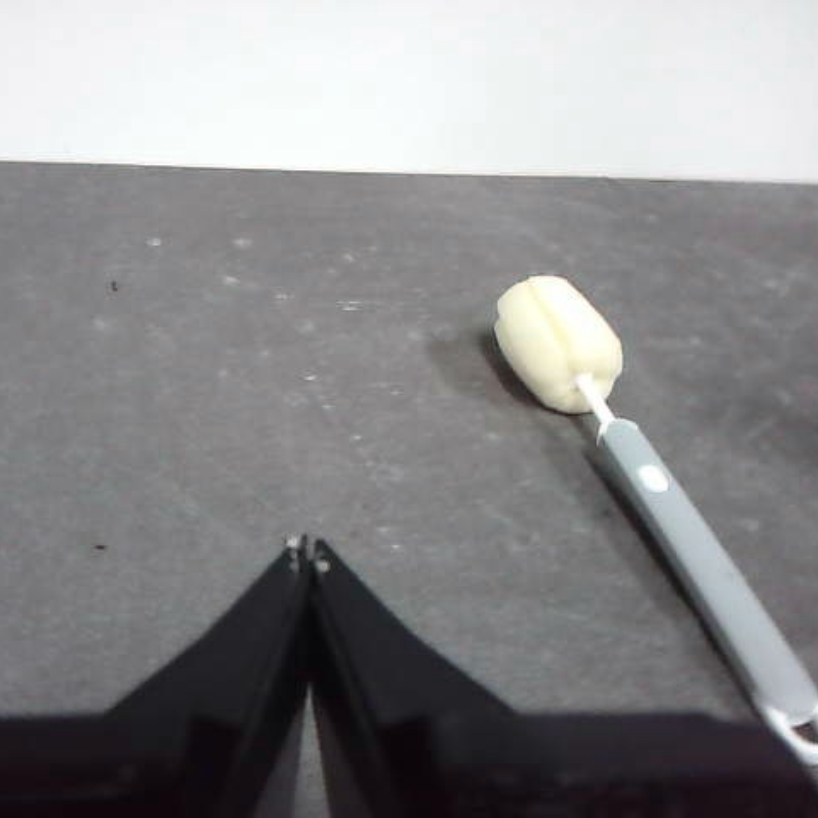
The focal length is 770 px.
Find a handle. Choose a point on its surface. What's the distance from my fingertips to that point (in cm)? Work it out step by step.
Where the fingertips would meet: at (314, 596), depth ≈ 12.3 cm
Handle: at (789, 702), depth ≈ 25.7 cm
Forward = object depth − fingertip depth = 25.7 − 12.3 = 13.4 cm
Right of the fingertips ≈ 15.8 cm
Down from the fingertips ≈ 6.7 cm
Straight-line distance = √(forward² + right² + down²) = √(13.4² + 15.8² + 6.7²) = 21.8 cm
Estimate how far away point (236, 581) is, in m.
0.291
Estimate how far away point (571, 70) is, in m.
0.737
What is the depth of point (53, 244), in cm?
54.5
